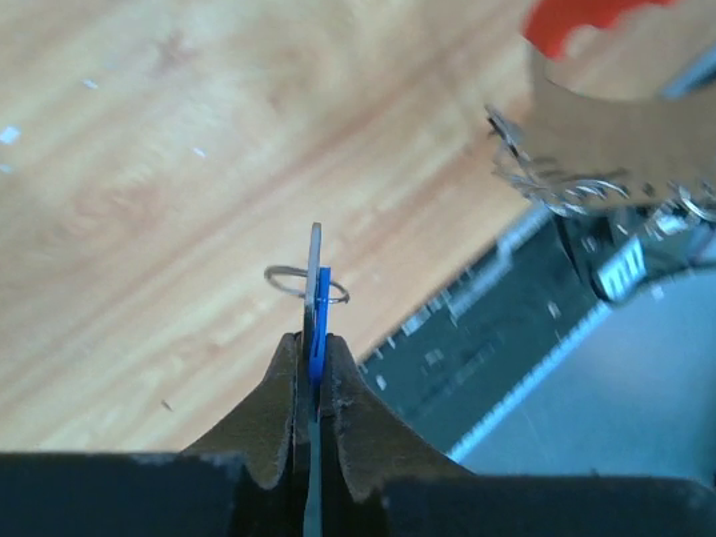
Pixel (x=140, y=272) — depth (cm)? It's about 26.6 cm away.
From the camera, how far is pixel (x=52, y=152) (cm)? Maybe 23.1 cm.
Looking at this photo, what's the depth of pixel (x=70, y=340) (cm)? Roughly 25.7 cm.
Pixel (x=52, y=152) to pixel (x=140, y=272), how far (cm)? roughly 6.6 cm
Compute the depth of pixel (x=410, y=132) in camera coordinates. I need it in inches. Looks like 12.9 in.
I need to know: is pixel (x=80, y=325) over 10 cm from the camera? yes
